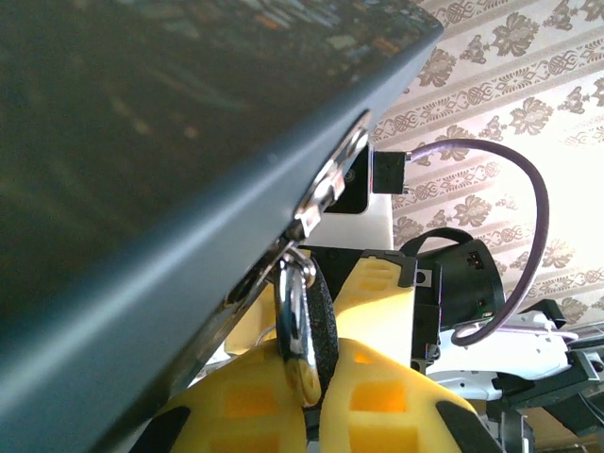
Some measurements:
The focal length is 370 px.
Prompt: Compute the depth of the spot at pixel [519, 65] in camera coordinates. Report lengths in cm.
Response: 62.5 cm

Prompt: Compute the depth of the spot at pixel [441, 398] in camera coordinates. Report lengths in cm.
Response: 6.4 cm

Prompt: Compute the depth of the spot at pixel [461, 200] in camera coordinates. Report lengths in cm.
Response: 72.1 cm

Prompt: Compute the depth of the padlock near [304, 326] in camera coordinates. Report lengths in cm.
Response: 7.5 cm

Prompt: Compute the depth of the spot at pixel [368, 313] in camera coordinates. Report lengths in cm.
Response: 12.3 cm

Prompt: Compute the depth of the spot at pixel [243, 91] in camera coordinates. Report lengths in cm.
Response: 6.0 cm

